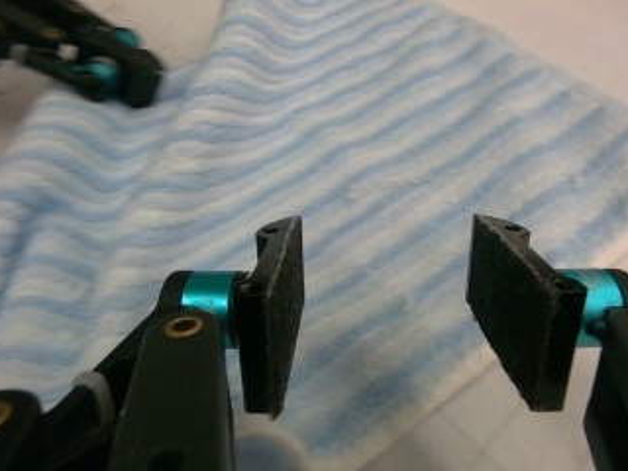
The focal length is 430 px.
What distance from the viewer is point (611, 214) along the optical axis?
0.149 m

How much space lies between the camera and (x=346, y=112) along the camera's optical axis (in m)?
0.205

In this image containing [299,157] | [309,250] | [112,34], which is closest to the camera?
[309,250]

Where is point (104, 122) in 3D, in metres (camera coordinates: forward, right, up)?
(0.218, -0.103, 0.056)

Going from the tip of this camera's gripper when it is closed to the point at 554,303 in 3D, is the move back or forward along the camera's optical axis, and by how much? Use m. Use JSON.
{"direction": "back", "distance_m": 0.047}

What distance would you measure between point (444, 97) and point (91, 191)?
170 mm

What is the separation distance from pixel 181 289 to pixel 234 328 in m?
0.013

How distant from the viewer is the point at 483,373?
123 millimetres

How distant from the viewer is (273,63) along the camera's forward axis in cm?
24.1

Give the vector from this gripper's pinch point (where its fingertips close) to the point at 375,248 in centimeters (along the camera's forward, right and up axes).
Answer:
(4.3, 0.6, 0.2)

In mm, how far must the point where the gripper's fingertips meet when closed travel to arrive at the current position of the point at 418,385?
42

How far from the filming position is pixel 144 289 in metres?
0.161

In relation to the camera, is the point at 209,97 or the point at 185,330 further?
the point at 209,97

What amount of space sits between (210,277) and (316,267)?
7.5 cm

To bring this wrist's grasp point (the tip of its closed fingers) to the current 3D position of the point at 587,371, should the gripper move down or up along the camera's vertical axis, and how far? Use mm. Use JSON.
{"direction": "down", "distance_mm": 31}

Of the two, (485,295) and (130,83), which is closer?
(485,295)

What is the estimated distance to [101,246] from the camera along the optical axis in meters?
0.177

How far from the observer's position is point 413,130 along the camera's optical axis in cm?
19.1

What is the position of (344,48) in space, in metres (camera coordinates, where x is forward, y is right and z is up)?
(0.242, 0.018, 0.107)

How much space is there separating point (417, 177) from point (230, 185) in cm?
8.0

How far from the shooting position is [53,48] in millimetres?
198

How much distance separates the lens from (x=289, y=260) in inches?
3.61

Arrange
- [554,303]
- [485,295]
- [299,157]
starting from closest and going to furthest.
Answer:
[554,303] < [485,295] < [299,157]

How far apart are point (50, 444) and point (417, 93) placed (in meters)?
0.199

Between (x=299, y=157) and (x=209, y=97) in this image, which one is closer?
(x=299, y=157)

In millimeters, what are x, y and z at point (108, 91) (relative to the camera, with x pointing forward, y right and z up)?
(219, -102, 72)

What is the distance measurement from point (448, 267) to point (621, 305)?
77 mm
